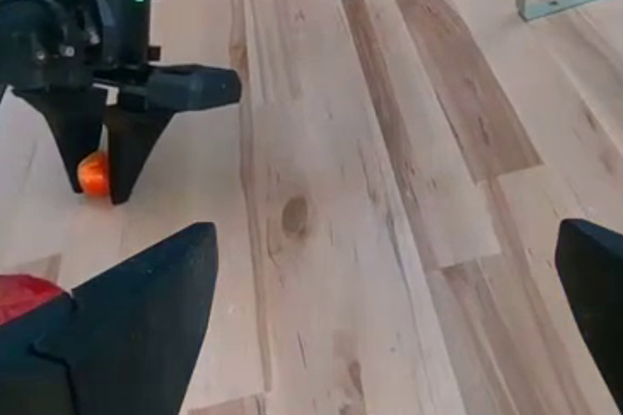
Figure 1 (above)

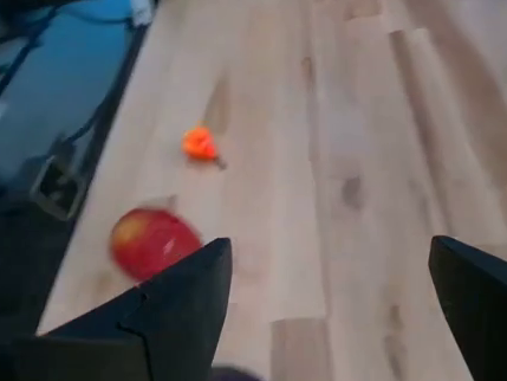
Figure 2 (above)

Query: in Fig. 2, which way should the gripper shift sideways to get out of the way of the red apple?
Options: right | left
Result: right
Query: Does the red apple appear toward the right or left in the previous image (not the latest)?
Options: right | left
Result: left
